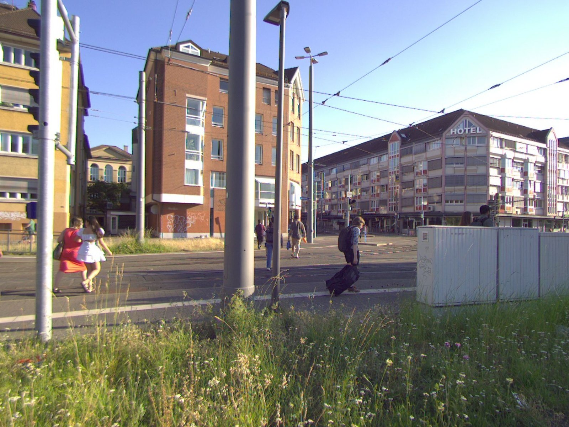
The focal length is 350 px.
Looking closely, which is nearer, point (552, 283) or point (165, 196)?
point (552, 283)

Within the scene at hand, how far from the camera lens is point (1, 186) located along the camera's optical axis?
2722 cm

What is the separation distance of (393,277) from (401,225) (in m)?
61.0

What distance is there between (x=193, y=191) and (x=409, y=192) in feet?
145

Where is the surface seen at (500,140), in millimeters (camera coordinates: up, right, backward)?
(11551, 35795, -56629)

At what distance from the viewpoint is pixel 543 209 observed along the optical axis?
205 ft

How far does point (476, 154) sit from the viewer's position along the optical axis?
2181 inches

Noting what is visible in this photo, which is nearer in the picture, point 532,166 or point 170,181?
point 170,181

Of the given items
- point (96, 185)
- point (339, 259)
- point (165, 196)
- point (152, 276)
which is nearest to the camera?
point (339, 259)

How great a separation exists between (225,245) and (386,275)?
6088 mm

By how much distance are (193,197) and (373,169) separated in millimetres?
49244

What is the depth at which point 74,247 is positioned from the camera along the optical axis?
6856mm

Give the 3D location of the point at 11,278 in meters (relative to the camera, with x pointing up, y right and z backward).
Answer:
(-1.45, -6.32, -8.38)

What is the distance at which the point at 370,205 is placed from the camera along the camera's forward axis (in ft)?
246

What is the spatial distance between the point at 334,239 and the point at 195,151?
29696 mm

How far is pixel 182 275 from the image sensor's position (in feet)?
29.6

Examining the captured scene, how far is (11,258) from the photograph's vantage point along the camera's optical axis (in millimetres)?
11880

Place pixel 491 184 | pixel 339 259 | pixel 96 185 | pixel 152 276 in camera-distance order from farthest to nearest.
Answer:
pixel 96 185, pixel 491 184, pixel 152 276, pixel 339 259

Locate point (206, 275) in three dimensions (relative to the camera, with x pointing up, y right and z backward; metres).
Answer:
(-1.54, -2.01, -9.06)

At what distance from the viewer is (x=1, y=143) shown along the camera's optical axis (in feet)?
89.7

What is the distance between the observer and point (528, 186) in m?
60.7

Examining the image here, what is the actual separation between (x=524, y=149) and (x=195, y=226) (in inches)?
2282

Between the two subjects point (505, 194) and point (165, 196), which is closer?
point (165, 196)
